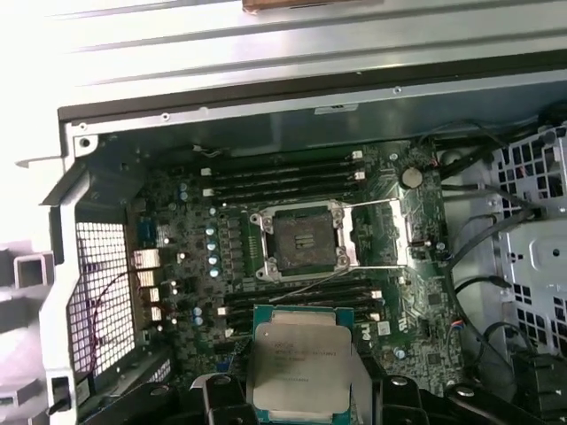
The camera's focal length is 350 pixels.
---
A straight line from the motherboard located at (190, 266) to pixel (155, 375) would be 10 cm long.
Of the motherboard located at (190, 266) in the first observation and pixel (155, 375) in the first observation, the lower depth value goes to pixel (155, 375) in the first observation.
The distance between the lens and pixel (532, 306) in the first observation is 33 cm.
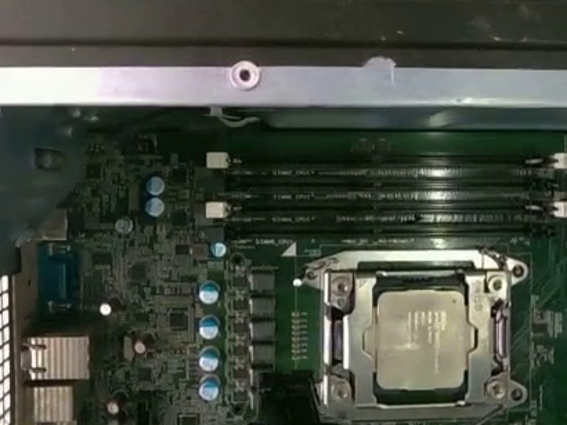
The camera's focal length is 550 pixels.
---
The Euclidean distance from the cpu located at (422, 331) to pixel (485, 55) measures 17 cm.
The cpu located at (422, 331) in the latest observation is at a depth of 24 cm.
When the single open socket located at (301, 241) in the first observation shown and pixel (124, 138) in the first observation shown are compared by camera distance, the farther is the single open socket located at (301, 241) in the first observation shown.
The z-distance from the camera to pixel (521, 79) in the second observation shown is 10 cm.
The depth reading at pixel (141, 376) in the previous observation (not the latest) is 28 cm.
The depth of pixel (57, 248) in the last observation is 23 cm.
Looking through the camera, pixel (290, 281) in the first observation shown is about 35 cm away.
